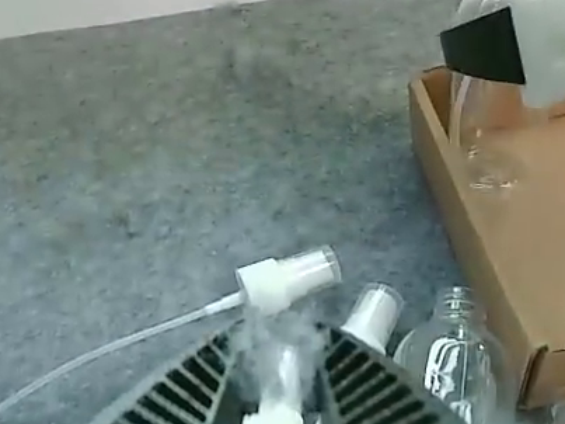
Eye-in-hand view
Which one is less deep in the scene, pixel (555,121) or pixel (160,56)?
Pixel (555,121)

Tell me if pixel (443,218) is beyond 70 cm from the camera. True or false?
False

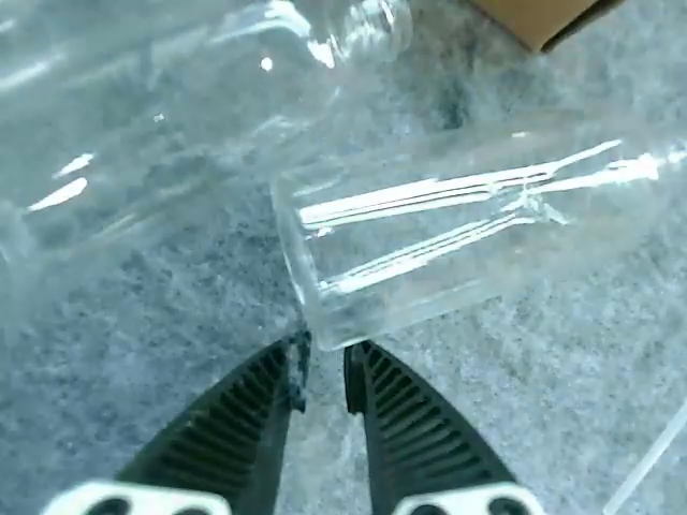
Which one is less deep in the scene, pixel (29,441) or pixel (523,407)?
Pixel (29,441)

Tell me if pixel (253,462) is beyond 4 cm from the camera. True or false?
True

